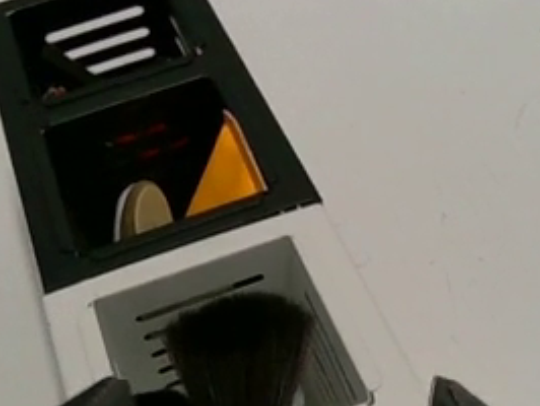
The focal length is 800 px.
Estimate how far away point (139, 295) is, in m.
0.283
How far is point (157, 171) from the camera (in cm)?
36.4
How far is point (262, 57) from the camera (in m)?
0.553
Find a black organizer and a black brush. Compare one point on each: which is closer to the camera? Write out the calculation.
Black organizer: pixel (98, 53), depth ≈ 41.7 cm
Black brush: pixel (238, 350), depth ≈ 20.0 cm
Compare the depths: 20.0 < 41.7
Closer: black brush
